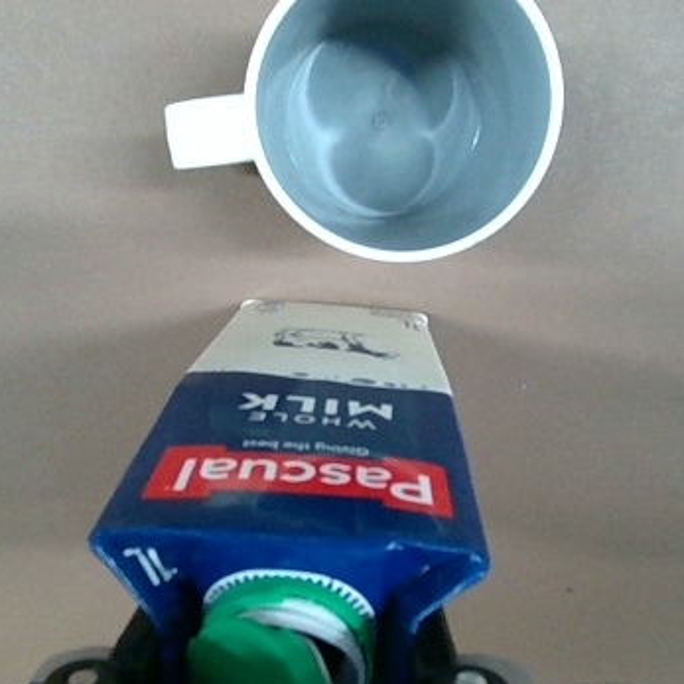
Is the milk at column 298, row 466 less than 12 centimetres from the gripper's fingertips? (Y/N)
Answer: Y
